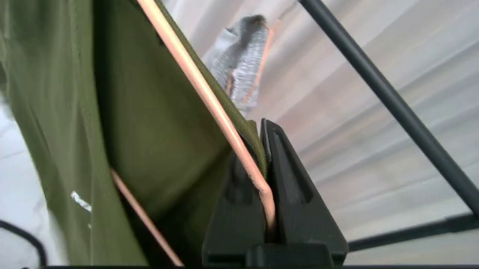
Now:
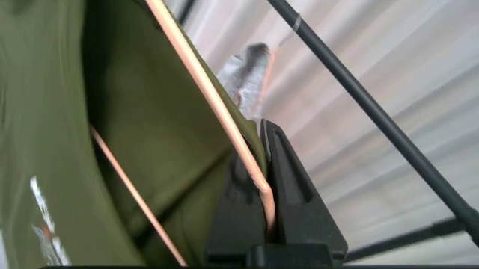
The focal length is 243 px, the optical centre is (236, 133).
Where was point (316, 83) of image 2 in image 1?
[313, 53]
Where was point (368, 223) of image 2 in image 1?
[364, 197]
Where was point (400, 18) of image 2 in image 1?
out of view
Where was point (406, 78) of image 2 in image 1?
[413, 47]
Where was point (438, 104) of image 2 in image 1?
[444, 76]
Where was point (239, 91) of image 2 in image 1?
[233, 72]
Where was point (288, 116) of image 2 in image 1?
[282, 90]
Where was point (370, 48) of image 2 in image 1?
[374, 14]
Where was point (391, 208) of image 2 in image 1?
[388, 182]
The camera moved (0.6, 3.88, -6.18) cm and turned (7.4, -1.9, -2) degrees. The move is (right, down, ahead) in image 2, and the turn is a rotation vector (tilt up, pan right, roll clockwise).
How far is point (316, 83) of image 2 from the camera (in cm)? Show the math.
Match in image 1: (313, 53)
Lens distortion: small
With the camera's turn undone = (313, 53) rotated by (-7.4, 1.9, 2) degrees = (321, 89)
Disparity in y = 89 - 83 = 6 px, too small to triangulate
Depth ≈ 106.5 cm
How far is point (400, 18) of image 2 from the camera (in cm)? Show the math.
Match in image 1: out of view, so can't triangulate
Depth ≈ 81.9 cm
